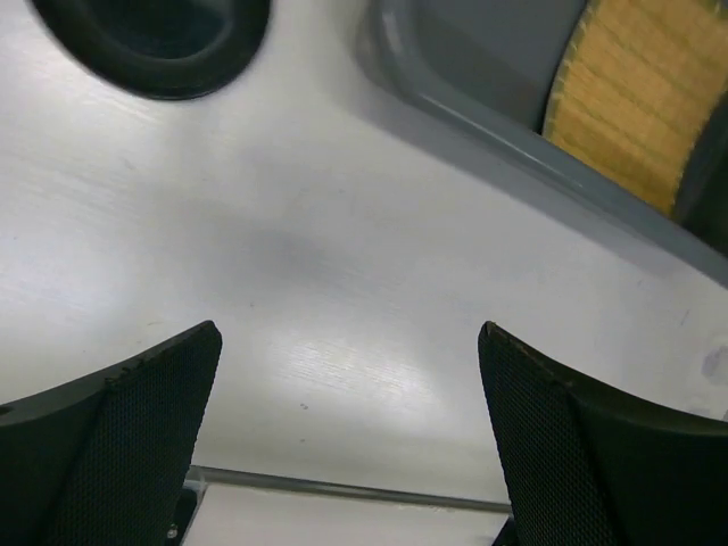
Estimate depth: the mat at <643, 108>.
45.3 centimetres.
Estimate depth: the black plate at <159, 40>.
30.1 centimetres.
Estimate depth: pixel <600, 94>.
42.7 centimetres.
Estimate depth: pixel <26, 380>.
34.6 centimetres.
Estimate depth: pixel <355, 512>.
50.2 centimetres.
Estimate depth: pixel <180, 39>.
30.4 centimetres.
